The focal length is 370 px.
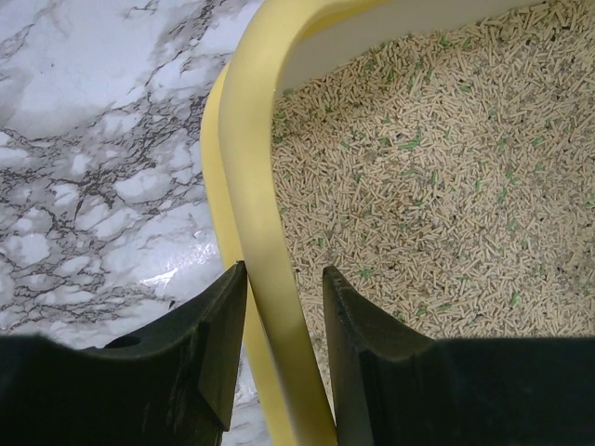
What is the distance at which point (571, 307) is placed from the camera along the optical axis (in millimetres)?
248

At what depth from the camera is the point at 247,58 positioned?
0.381 ft

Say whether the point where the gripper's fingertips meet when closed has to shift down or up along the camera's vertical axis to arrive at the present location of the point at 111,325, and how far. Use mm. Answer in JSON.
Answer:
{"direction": "down", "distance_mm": 51}

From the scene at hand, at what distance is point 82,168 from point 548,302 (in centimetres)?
33.7

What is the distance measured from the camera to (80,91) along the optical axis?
0.845 ft

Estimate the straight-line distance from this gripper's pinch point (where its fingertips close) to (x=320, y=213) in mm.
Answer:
96

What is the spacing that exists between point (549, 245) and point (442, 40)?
6.13 inches

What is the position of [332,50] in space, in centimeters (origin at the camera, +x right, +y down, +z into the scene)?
(1.9, -10.2, 21.0)

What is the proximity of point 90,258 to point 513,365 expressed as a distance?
28.1 cm

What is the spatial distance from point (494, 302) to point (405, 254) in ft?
0.227

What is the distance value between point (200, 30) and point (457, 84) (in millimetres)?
182

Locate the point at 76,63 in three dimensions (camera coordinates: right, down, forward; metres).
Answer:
(-0.160, -0.117, 0.258)

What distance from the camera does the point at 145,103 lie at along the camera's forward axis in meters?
0.258

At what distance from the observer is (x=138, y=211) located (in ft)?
0.845

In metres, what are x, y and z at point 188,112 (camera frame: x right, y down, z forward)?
(-0.079, -0.082, 0.258)

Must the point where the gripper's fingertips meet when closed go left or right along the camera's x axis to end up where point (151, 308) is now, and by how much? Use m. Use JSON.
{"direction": "left", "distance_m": 0.099}

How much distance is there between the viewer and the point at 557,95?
23.6cm

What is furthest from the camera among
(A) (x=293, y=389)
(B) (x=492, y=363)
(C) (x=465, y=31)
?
(C) (x=465, y=31)

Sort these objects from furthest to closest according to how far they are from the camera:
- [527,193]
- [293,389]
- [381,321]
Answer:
[527,193], [293,389], [381,321]

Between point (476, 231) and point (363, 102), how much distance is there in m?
0.112

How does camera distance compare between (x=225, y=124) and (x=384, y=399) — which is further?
(x=225, y=124)

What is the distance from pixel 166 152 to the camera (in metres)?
0.258

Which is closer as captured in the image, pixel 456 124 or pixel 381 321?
pixel 381 321

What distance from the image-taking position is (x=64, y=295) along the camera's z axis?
0.257 m

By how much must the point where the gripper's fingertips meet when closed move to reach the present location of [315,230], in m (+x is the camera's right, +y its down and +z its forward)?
(0.017, -0.016, 0.090)

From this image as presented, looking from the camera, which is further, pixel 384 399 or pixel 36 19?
pixel 36 19

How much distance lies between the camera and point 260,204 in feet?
0.389
